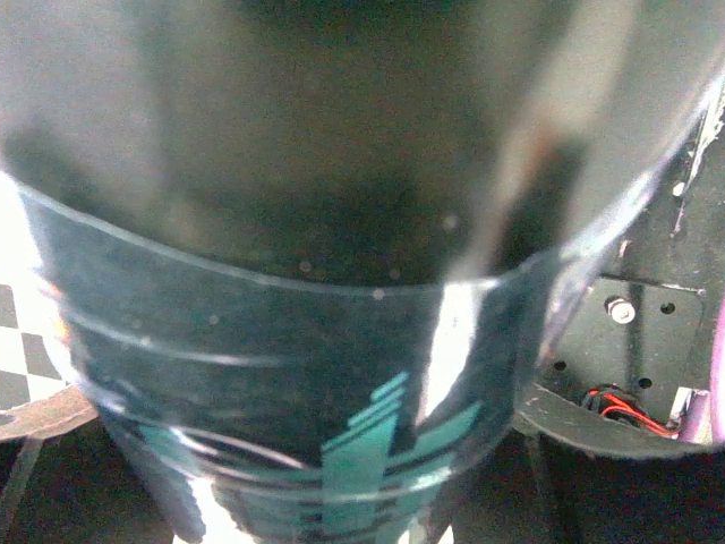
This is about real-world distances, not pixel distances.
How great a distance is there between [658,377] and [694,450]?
9.90 inches

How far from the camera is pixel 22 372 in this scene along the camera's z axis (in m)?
0.36

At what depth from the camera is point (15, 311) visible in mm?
341

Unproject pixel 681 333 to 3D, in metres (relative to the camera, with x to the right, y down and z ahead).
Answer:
(0.154, 0.030, 0.242)

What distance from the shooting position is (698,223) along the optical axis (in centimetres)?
23.2

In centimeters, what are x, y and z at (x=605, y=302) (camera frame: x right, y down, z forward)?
(12.0, 1.5, 24.7)

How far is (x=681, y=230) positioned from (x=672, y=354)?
0.06m

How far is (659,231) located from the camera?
0.24 m

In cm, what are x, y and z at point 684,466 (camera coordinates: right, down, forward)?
(2.2, 1.3, 3.4)

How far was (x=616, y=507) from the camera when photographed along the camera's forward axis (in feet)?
0.10

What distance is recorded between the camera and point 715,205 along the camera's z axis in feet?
0.75

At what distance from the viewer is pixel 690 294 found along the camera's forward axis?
0.781ft

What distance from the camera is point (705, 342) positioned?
9.56 inches

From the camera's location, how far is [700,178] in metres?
0.23
